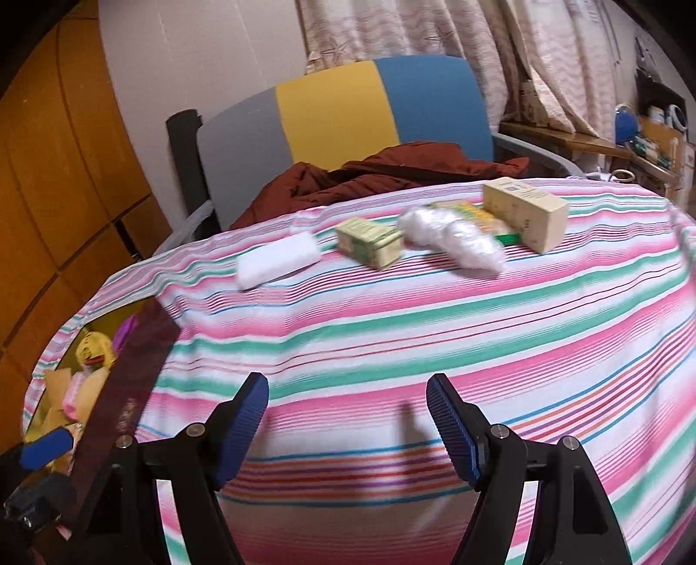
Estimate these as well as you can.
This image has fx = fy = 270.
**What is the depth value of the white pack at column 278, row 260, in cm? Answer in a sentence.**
From where the picture was taken, the white pack at column 278, row 260 is about 28.2 centimetres away.

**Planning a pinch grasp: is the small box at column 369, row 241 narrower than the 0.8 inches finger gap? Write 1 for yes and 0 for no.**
0

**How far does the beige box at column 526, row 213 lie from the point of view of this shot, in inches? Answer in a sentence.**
Measured from the camera, the beige box at column 526, row 213 is 8.5 inches away.

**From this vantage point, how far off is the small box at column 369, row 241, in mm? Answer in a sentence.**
The small box at column 369, row 241 appears at a camera distance of 238 millimetres.

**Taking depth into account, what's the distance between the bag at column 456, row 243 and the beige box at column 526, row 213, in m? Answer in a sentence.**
From the bag at column 456, row 243 to the beige box at column 526, row 213 it is 0.098 metres.

